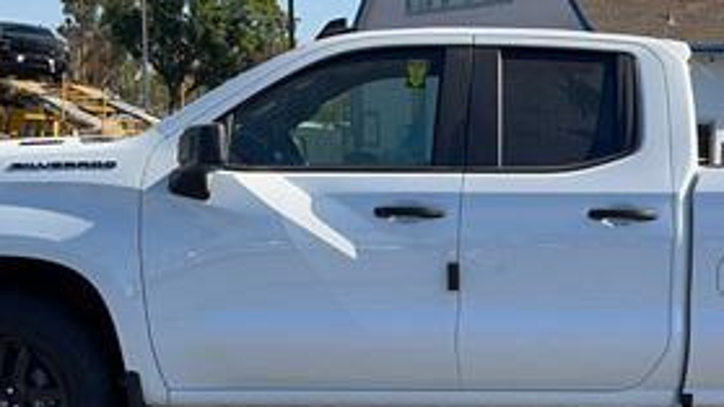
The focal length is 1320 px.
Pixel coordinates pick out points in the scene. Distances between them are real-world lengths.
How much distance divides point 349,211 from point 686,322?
144 cm

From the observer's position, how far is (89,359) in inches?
218

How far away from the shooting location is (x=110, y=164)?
5.57 meters

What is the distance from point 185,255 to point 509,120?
144 cm

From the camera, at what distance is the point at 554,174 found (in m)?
5.39

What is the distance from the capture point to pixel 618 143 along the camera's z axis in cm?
544

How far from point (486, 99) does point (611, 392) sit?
133cm

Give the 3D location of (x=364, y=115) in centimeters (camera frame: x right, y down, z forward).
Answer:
(1, -37, 559)

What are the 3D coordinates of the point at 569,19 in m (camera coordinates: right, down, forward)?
(5.30, -4.71, 33.78)

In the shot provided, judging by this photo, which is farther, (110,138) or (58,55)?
(58,55)

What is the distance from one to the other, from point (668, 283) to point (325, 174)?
1.46m

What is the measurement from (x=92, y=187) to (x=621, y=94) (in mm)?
2212

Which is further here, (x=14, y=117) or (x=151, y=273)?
(x=14, y=117)

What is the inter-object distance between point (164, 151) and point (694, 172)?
2.17 m

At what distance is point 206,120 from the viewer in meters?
5.59

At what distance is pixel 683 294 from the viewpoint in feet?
17.3

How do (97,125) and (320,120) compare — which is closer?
(320,120)

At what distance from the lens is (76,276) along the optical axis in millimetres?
5659

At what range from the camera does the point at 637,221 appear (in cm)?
526

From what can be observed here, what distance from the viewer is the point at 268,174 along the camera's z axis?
18.0 feet

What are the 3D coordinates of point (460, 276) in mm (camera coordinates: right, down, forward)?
(398, 293, 5337)
